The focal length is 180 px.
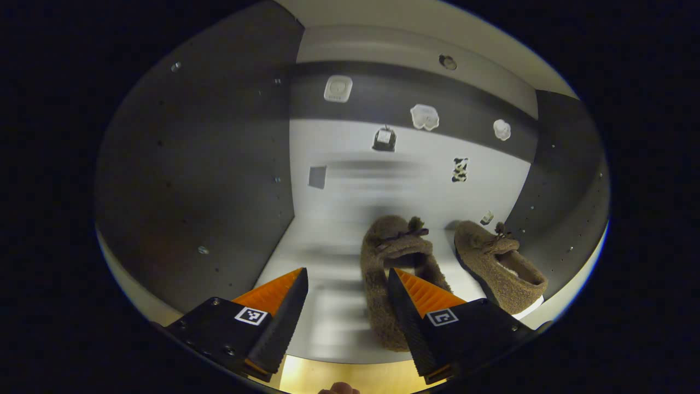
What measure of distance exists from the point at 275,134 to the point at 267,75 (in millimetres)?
92

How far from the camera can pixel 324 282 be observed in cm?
19.3

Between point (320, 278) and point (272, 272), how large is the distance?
0.211ft

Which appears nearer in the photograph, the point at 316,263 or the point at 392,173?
the point at 316,263

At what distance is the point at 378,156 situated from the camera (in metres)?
0.253

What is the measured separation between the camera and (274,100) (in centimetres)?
17.2

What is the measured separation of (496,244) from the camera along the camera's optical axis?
166 millimetres

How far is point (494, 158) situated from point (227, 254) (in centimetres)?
41.2

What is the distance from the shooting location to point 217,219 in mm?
113

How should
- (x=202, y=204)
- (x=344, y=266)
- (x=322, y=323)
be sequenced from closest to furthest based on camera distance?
(x=202, y=204) < (x=322, y=323) < (x=344, y=266)

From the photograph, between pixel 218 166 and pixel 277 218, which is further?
pixel 277 218

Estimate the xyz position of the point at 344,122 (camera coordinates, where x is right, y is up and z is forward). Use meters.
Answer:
(-0.007, 0.125, 0.229)

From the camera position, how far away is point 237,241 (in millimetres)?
141

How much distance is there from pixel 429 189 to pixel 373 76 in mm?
224

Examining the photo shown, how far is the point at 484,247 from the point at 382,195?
191 mm

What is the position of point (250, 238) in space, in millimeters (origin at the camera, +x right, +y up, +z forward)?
(-109, -48, 166)

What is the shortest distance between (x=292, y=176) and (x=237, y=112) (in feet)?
0.563

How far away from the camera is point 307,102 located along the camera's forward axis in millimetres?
213

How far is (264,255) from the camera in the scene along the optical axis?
0.654 ft

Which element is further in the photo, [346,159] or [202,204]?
[346,159]

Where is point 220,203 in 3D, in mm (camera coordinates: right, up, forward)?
(-107, -4, 117)

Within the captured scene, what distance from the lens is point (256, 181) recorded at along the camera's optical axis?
0.175m

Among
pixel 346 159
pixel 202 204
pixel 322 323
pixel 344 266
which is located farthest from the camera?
pixel 346 159
